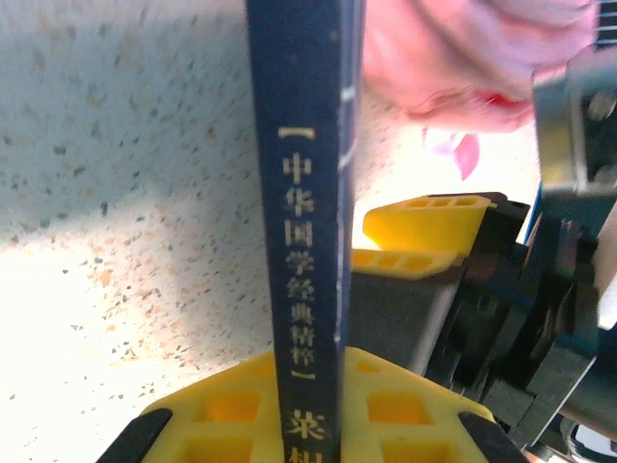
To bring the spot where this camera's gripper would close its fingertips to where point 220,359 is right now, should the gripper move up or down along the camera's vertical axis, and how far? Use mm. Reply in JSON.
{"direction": "down", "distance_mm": 27}

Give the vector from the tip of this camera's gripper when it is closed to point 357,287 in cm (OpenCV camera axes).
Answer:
(1.6, -1.4, 3.8)

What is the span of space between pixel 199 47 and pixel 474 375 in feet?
0.481

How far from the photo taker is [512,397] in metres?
0.111

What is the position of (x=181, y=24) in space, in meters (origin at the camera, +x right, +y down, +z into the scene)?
(-0.042, -0.069, 0.124)

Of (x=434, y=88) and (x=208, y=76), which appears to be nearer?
(x=208, y=76)

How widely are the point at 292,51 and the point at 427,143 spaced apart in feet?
0.849

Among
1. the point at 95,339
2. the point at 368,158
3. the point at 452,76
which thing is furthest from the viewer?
the point at 368,158

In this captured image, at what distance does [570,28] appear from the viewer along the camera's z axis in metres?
0.200

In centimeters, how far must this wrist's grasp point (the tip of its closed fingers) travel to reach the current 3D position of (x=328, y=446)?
3.8

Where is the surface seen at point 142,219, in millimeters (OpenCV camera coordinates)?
(-59, -4, 133)

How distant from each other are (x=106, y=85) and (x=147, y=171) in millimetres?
29

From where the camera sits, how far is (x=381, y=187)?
0.245 meters

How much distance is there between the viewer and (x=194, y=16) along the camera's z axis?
0.126m

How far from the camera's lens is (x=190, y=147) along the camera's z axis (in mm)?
138

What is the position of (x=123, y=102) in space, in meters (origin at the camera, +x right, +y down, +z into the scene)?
(-0.058, -0.040, 0.118)

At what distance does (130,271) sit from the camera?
0.135 meters

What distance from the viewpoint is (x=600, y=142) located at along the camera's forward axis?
0.102 meters

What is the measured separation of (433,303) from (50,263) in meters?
0.119

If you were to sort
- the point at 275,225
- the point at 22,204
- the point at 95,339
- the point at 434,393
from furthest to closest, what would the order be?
the point at 95,339 > the point at 22,204 > the point at 434,393 > the point at 275,225

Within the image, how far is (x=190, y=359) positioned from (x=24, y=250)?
0.083 m

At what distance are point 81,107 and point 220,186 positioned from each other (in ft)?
0.185

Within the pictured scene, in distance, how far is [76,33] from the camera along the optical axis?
4.09 inches

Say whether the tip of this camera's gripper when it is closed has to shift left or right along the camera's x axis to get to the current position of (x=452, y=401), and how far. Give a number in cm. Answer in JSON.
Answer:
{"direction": "right", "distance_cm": 2.4}

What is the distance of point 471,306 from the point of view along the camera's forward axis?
11.7 centimetres

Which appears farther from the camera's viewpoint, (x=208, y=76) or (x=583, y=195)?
(x=208, y=76)
